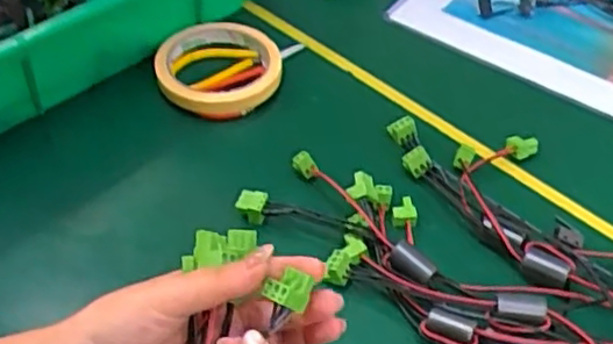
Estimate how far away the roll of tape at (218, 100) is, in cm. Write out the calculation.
Edge pixels: (153, 68), (282, 68)
True span ≈ 10.1 cm
Apparent span = 282 − 153 = 129 px
Focal length ≈ 740 px
Distance from the camera = focal length × true span / apparent span = 740 × 10.1 / 129 = 57.9 cm
